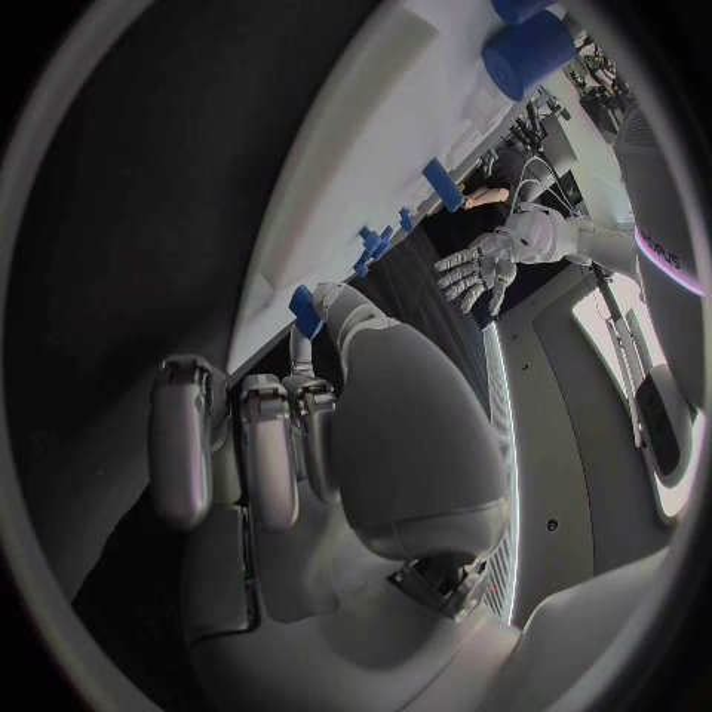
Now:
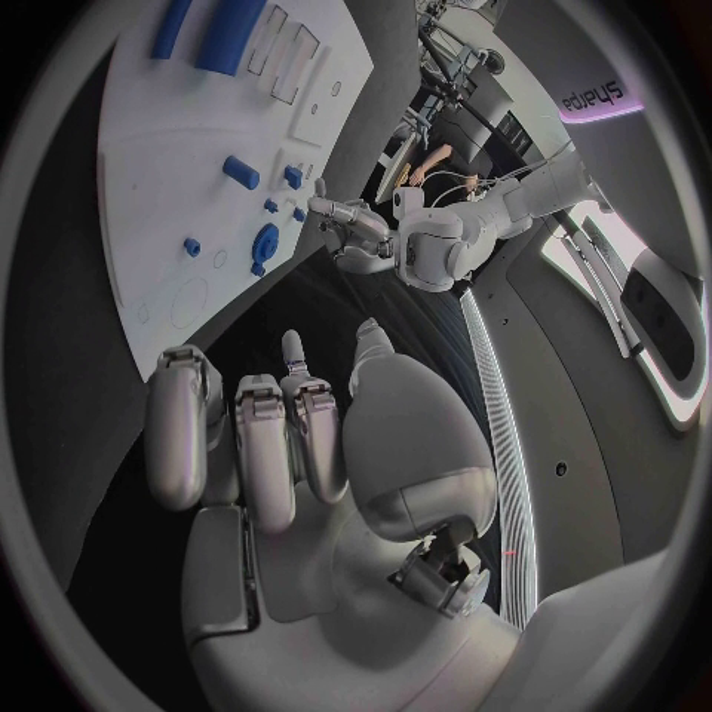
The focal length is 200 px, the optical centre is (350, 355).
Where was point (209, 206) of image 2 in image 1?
[392, 199]
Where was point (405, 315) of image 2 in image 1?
[436, 334]
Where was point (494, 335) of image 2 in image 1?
[511, 377]
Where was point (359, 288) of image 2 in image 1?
[401, 296]
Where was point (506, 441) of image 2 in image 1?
[506, 483]
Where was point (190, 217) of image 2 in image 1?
[381, 202]
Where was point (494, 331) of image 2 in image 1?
[512, 373]
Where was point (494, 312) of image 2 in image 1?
[515, 354]
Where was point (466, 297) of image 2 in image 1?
[489, 330]
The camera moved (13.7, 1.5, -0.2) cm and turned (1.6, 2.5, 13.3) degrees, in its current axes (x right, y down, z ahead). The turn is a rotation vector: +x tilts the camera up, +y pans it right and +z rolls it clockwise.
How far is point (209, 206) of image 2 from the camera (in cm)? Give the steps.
Match in image 1: (392, 199)
Lens distortion: too large to triangulate
Depth ≈ 14.2 cm
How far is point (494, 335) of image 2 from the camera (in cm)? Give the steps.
Match in image 1: (511, 377)
Lens distortion: too large to triangulate
Depth ≈ 206.0 cm
